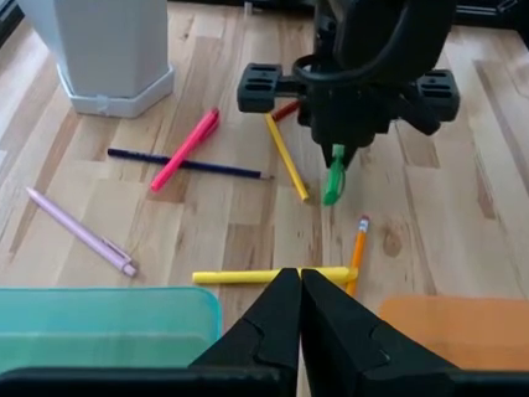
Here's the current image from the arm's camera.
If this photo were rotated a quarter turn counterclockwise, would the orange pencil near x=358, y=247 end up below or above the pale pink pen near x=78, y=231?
above
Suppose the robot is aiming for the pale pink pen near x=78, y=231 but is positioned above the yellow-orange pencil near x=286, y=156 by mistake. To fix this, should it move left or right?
left
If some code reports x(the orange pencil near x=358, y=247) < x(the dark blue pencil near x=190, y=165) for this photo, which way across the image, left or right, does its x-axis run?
left
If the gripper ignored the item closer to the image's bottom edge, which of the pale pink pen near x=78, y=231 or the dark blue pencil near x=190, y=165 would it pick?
the dark blue pencil
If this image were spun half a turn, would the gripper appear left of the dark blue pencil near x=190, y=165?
yes
